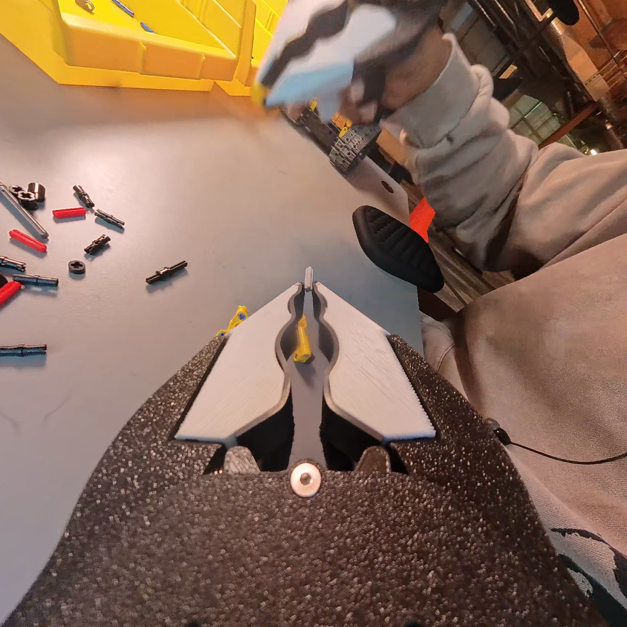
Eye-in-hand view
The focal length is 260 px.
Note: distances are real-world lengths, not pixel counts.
d(pixel 613,604, pixel 450,624) = 21.0cm
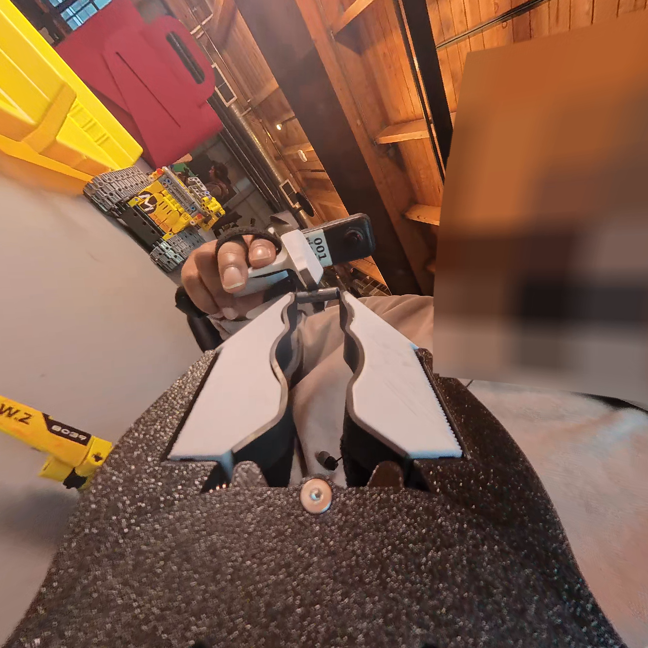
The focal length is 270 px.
d(pixel 154,385, pixel 601,459) = 35.9cm
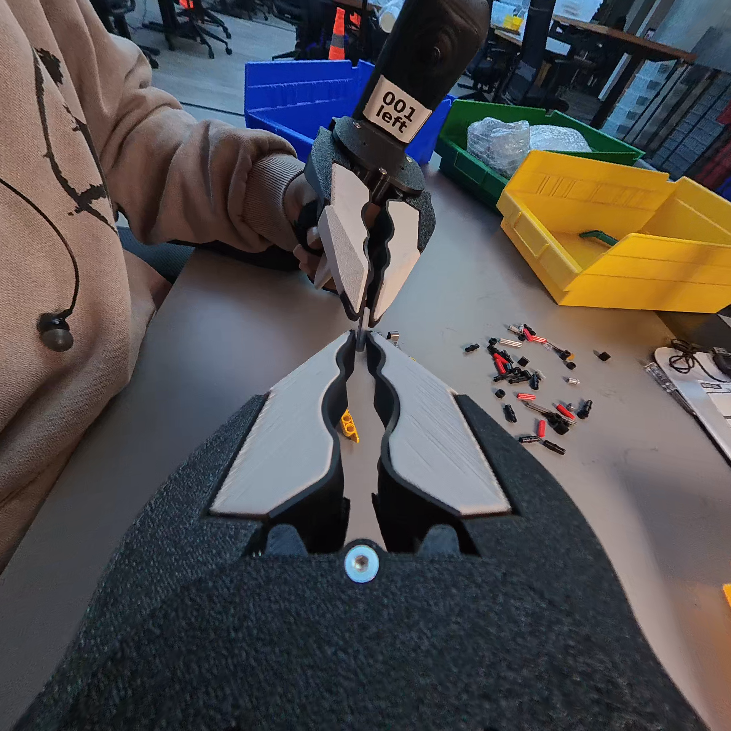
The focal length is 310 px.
d(pixel 503,226, pixel 30,110) = 50.7cm
